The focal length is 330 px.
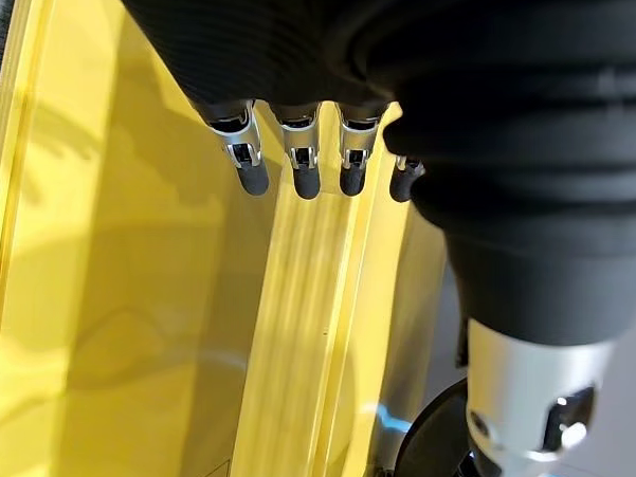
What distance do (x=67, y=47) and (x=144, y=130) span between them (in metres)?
0.07

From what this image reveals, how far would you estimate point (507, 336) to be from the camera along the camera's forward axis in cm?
6.1

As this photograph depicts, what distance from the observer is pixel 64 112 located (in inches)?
8.94

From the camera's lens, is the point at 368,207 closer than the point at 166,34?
No

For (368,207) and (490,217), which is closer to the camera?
(490,217)

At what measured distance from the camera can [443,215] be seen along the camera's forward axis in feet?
0.19

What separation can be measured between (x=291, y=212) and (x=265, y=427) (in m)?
0.09

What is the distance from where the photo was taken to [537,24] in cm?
4.0

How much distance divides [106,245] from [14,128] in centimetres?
8.8

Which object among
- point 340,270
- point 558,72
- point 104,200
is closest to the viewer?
point 558,72

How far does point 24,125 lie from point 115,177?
59 millimetres

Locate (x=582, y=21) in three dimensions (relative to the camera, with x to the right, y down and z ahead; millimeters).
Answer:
(29, -24, 38)

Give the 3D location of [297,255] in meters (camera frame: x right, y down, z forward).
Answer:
(-0.008, 0.007, 0.138)

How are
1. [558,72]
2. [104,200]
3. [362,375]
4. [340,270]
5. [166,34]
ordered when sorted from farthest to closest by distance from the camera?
1. [104,200]
2. [362,375]
3. [340,270]
4. [166,34]
5. [558,72]

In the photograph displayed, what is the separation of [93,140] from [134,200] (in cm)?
4.9

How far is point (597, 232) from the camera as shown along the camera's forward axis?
0.05 metres

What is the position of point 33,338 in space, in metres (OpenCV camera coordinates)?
(-0.185, 0.066, 0.214)

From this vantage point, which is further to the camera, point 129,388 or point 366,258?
point 129,388

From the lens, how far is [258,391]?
138mm

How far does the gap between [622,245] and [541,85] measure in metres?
0.03

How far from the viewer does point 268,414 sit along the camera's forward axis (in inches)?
5.31

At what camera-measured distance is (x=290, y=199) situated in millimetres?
142

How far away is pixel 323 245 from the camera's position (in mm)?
135
